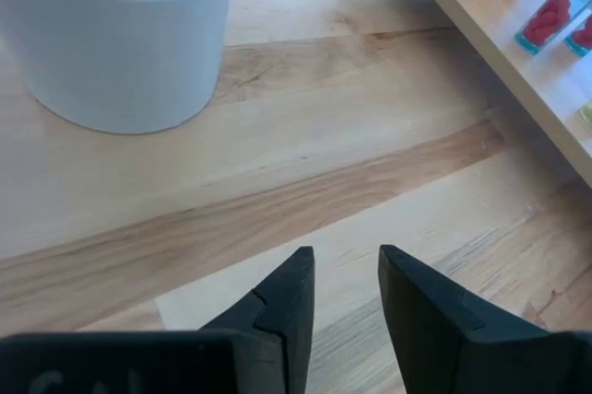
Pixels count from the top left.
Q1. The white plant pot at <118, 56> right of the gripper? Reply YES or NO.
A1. NO

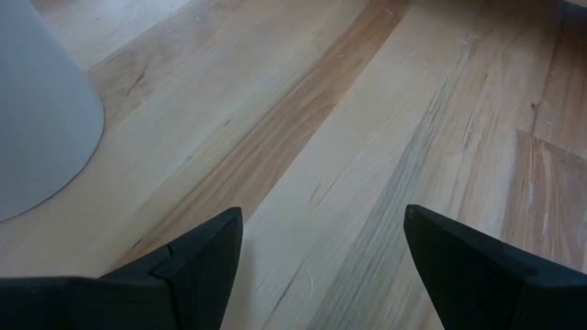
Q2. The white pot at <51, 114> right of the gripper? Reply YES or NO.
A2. NO

